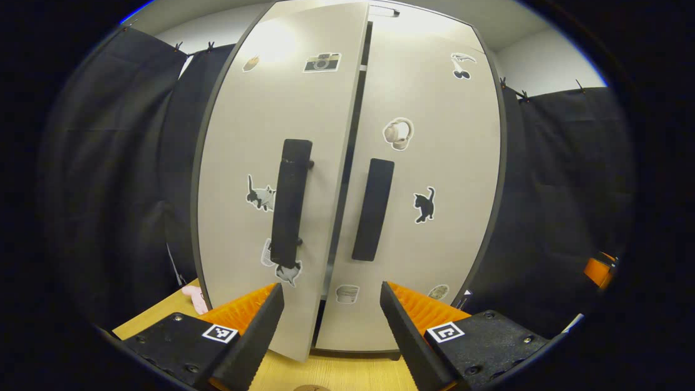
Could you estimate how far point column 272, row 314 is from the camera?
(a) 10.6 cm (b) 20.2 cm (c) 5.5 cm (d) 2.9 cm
a
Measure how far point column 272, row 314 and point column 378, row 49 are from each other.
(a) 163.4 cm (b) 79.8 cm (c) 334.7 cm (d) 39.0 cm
d
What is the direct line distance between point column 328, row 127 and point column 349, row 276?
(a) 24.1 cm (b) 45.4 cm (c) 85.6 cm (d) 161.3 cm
a
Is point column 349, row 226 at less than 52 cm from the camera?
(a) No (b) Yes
b
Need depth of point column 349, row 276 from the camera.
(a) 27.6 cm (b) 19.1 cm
a
